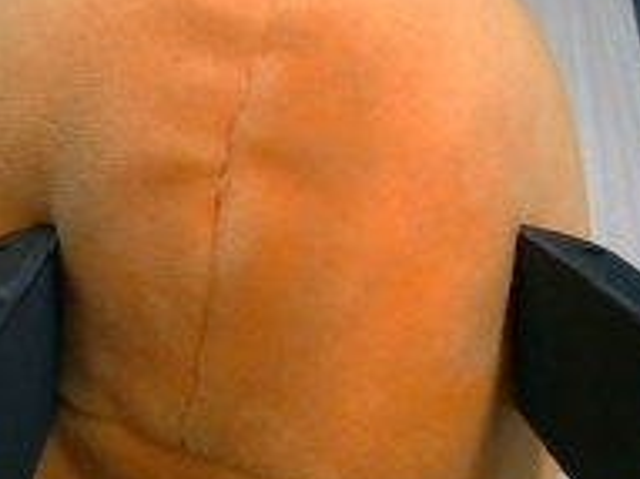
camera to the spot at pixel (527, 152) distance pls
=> Around 9.9 centimeters
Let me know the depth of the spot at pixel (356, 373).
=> Around 8.4 centimeters
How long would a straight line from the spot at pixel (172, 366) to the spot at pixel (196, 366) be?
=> Around 0.3 centimeters
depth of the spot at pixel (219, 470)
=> Around 8.3 centimeters
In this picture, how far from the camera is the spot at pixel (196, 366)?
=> Around 8.2 centimeters
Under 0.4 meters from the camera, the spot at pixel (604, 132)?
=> Yes
